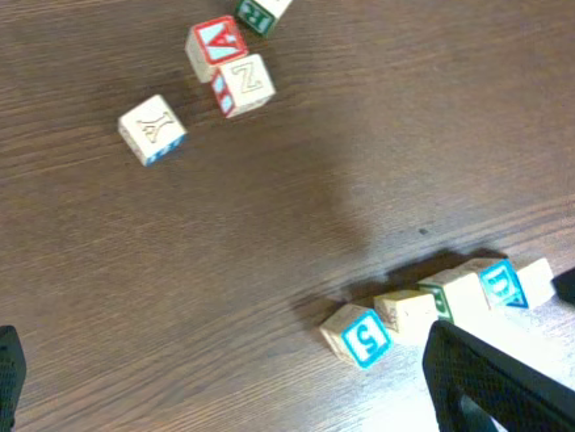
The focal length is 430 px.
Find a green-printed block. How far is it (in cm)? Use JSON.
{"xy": [250, 12], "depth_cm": 30.6}
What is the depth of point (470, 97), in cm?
36.6
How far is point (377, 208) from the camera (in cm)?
33.0
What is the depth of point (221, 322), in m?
0.291
